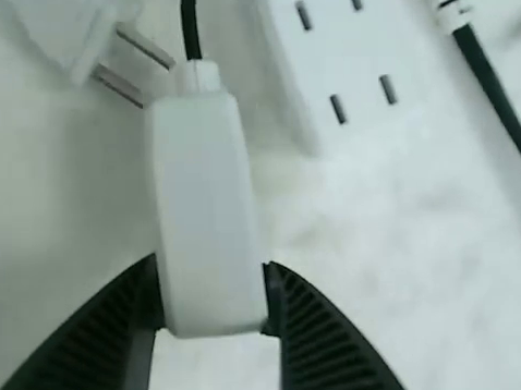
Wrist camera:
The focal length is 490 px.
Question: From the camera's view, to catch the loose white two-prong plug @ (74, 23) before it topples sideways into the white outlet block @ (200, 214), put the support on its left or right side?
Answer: right

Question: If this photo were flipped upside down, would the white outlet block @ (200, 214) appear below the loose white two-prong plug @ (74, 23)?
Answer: no

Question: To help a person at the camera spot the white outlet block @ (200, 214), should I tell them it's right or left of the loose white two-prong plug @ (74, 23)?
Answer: right

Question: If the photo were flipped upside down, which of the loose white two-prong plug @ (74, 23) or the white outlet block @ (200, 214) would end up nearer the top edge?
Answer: the white outlet block

